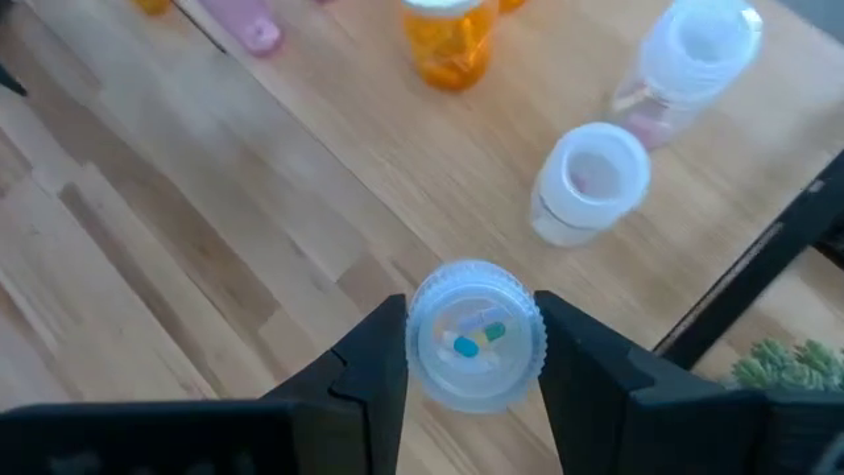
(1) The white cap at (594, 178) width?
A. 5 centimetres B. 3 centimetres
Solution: B
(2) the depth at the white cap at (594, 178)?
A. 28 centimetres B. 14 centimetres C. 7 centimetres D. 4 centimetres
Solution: B
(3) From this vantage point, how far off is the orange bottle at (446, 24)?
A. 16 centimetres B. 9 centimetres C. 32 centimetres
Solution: A
